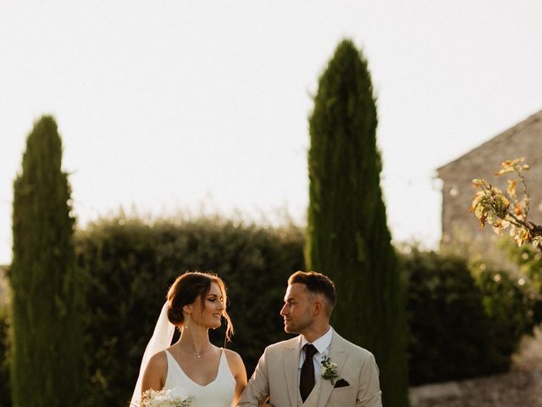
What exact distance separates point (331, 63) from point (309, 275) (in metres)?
6.95

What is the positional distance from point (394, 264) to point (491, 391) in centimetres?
450

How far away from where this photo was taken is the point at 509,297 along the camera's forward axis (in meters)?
14.2

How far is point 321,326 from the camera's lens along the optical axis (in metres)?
5.17

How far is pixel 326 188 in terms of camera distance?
1139 centimetres

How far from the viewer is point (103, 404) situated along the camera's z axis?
11.6 metres

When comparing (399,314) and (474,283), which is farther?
(474,283)

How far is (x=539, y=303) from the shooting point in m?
14.5

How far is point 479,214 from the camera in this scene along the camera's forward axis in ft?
16.3

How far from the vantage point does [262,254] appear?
1277 cm

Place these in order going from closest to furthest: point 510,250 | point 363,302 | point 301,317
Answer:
point 301,317 < point 363,302 < point 510,250

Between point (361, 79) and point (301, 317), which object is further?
point (361, 79)

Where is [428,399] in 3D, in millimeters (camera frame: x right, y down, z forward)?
(2311, 2884, 14102)

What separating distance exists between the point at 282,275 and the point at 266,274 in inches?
8.8

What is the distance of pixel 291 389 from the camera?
5125 mm

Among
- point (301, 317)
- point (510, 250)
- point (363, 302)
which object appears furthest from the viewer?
point (510, 250)

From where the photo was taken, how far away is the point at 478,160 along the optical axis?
20328 millimetres

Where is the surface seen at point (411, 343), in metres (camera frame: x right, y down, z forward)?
(2.05, 2.05, 14.00)

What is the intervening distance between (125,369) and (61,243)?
5.88ft

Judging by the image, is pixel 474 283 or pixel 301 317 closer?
pixel 301 317

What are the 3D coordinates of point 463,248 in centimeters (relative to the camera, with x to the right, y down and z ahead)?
(308, 71, 1532)

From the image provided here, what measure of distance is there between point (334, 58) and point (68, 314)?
14.6 ft

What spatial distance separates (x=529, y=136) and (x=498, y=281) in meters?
6.22
